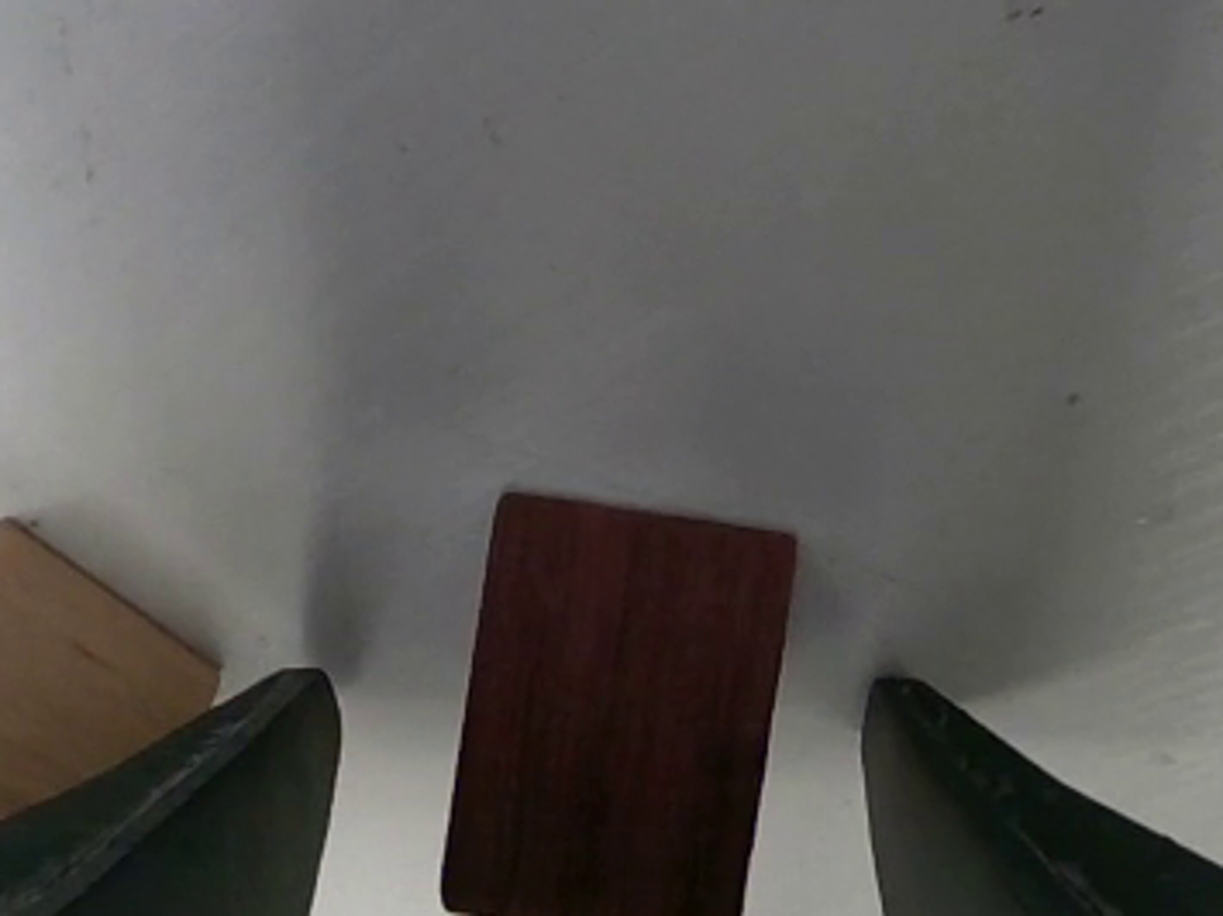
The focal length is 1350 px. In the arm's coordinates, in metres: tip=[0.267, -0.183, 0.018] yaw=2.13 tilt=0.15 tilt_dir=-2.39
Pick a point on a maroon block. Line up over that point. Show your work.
Maroon block: pixel (628, 666)
Going straight down, the gripper lands at: (598, 704)
Offset right in the picture ≈ 0.003 m
Offset up in the picture ≈ 0.018 m
Picture right, in the arm's axes = (cos(yaw), sin(yaw)) = (cos(2.13), sin(2.13)) = (-0.531, 0.848)
Picture up, in the arm's axes = (-sin(yaw), cos(yaw)) = (-0.848, -0.531)
Move = offset right × picture right + offset up × picture up = 0.003 × (-0.531, 0.848) + 0.018 × (-0.848, -0.531) = (-0.017, -0.007) m
Goal = tip + move = (0.267, -0.183) + (-0.017, -0.007) = (0.250, -0.190) m
Distance to move = √((-0.017)² + (-0.007)²) = 0.018 m
Lined up before the move (within 0.02 m)? 0.018 < 0.02, so yes
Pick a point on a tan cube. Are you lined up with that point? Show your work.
Tan cube: pixel (8, 676)
Going straight down, the gripper lands at: (598, 704)
Offset right in the picture ≈ -0.057 m
Offset up in the picture ≈ 0.016 m
Picture right, in the arm's axes = (cos(yaw), sin(yaw)) = (cos(2.13), sin(2.13)) = (-0.531, 0.848)
Picture up, in the arm's axes = (-sin(yaw), cos(yaw)) = (-0.848, -0.531)
Move = offset right × picture right + offset up × picture up = -0.057 × (-0.531, 0.848) + 0.016 × (-0.848, -0.531) = (0.017, -0.057) m
Goal = tip + move = (0.267, -0.183) + (0.017, -0.057) = (0.284, -0.240) m
Distance to move = √(0.017² + (-0.057)²) = 0.059 m
Lined up (within 0.02 m)? 0.059 ≥ 0.02, so no
